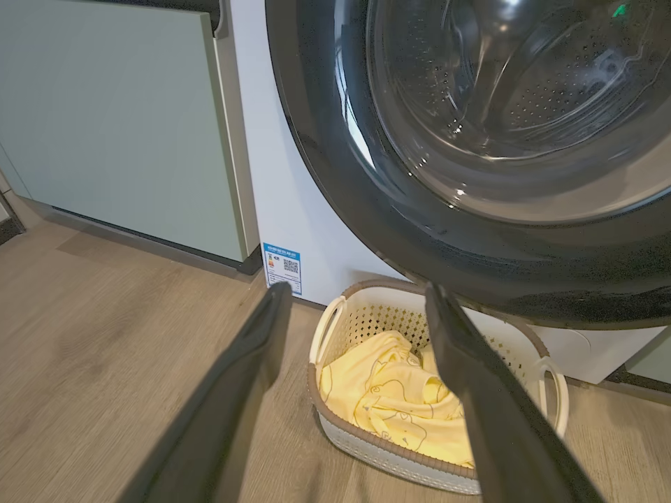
In the actual world, the surface at (161, 216) is how far from the surface at (293, 52)?
Answer: 410mm.
Which is the more distant of the surface at (293, 52) and the surface at (161, 216)?
Answer: The surface at (161, 216).
Estimate the camera's range to the surface at (495, 75).
Answer: 316mm.
What's the camera depth reading for the surface at (179, 272)?
Answer: 729mm.
Of the surface at (37, 374) and the surface at (524, 147), which lies nearer to the camera?
Answer: The surface at (524, 147).
Along the viewing direction, how far away is the surface at (352, 70)?
Answer: 337mm.
Quick check: how far is the surface at (495, 75) from the surface at (37, 374)?
Answer: 768mm.
